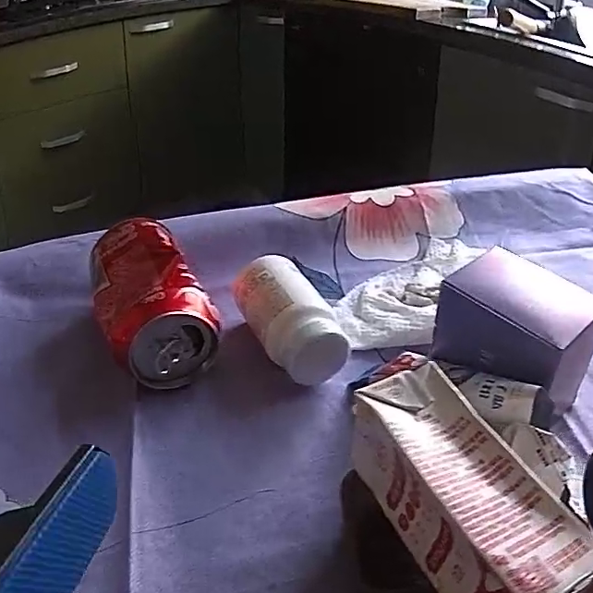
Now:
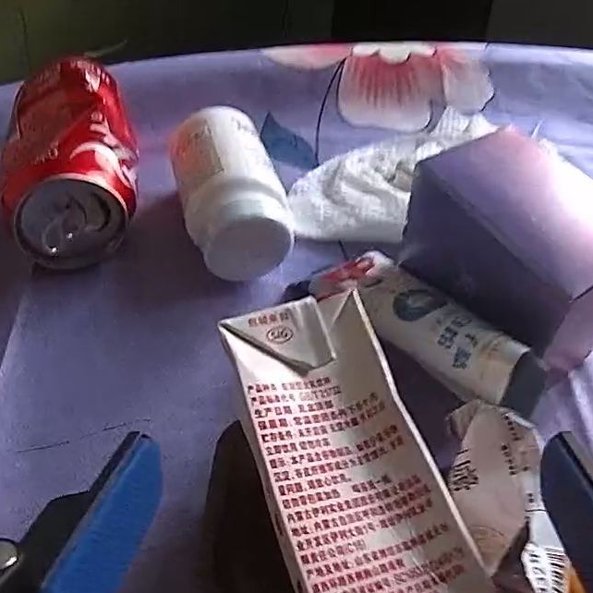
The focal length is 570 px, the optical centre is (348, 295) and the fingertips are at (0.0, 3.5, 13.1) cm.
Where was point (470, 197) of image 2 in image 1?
[480, 296]
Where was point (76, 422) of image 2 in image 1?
[210, 500]
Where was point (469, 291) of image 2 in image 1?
[489, 362]
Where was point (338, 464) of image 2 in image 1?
[453, 458]
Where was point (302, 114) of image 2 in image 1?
[320, 256]
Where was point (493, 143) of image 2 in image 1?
[488, 259]
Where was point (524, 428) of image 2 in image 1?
[548, 436]
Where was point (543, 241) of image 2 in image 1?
[536, 316]
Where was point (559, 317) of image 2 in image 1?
[555, 364]
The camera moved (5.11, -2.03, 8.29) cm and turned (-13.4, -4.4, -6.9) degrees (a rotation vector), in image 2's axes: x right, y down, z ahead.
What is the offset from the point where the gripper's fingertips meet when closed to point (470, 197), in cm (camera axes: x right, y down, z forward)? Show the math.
Same point in image 1: (480, 296)
Lens distortion: small
Corrected for the turn = (480, 296) rotated by (13.4, 4.4, 6.9) degrees = (538, 179)
Shift in x = 538 − 470 = 68 px
Pixels from centre = 538 − 348 = 190 px
Depth = (focal length × move right − pixels from centre × move ahead) ÷ shift = (570 × 5.11 − 190 × 8.29) ÷ 68 = (2912.7 − 1575.1) ÷ 68 = 1337.6 ÷ 68 = 19.7 cm
Right of the camera ≈ 4.3 cm
Down from the camera ≈ -3.5 cm
Offset = (right, down, depth) − fingertips = (4.3, -3.5, 19.7) − (0.0, 3.5, 13.1) = (4.3, -7.0, 6.6) cm
Between the fingers? no
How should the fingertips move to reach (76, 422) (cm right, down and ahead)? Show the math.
Same point in image 1: (210, 500)
Lens distortion: too large to triangulate
Depth by eye ≈ 20.1 cm
Right of the camera ≈ -10.7 cm
Down from the camera ≈ 5.0 cm
Offset = (right, down, depth) − fingertips = (-10.7, 5.0, 20.1) − (0.0, 3.5, 13.1) = (-10.7, 1.5, 7.0) cm
Between the fingers? no
